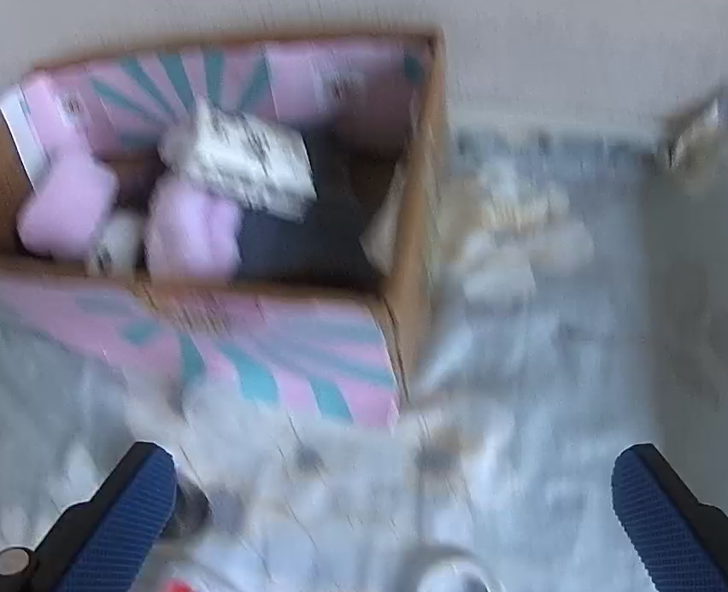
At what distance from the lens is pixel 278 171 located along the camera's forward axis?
0.253 m

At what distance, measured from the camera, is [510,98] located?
29.7 centimetres

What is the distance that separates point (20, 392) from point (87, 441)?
0.071 m

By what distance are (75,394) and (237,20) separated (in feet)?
0.824

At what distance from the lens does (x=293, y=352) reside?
217 millimetres

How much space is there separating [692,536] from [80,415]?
32.3 cm

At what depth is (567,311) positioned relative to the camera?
27.5 centimetres

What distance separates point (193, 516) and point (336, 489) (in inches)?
3.10

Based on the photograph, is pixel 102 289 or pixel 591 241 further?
pixel 591 241

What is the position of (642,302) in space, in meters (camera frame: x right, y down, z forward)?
(0.158, 0.004, 0.268)

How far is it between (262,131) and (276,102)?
0.054m

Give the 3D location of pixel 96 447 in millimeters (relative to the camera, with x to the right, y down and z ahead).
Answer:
(-161, 91, 279)

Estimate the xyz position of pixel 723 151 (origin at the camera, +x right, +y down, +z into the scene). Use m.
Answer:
(0.217, -0.088, 0.255)

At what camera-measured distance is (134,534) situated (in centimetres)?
8.4

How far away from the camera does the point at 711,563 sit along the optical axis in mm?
61

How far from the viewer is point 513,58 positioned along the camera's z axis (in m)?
0.269

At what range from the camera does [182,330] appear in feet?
0.744

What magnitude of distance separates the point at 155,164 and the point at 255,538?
256 millimetres

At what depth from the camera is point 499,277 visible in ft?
0.959
